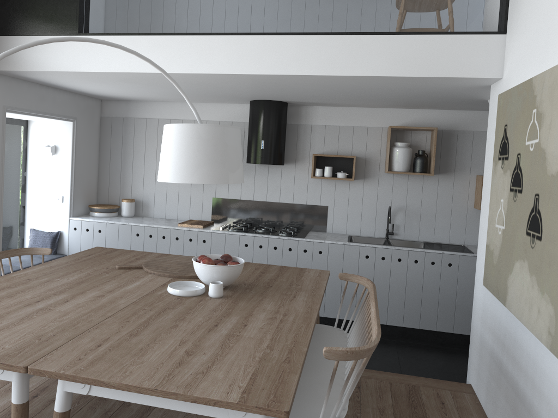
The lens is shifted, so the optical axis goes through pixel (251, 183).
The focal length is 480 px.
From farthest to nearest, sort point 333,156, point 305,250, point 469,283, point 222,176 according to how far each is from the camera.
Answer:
point 305,250, point 333,156, point 469,283, point 222,176

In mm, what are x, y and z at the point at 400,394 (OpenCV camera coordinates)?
(1008, 1422, 3232)

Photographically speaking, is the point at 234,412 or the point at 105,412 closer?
the point at 234,412

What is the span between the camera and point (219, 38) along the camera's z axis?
142 inches

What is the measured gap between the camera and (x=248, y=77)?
3688 mm

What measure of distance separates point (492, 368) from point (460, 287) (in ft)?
5.45

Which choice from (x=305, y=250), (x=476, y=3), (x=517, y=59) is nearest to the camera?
(x=517, y=59)

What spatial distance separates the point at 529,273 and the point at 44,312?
2.30 m

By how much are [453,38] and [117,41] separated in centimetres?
248

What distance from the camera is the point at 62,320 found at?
2.17 m

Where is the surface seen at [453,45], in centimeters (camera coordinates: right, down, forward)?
(136, -93, 324)

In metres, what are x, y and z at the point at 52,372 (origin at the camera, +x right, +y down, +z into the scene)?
(-0.69, 0.66, 1.68)

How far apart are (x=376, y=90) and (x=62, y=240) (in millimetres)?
3791

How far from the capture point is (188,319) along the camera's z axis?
2281 millimetres

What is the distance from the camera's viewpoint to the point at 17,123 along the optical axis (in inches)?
211

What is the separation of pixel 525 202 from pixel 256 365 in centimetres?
160

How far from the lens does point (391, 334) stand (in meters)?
4.70

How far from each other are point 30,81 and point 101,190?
1.75m

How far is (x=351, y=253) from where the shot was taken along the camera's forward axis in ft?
15.6

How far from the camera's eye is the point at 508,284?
260 cm

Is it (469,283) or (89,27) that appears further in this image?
(469,283)

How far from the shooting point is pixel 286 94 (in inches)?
180

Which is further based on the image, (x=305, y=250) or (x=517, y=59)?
(x=305, y=250)
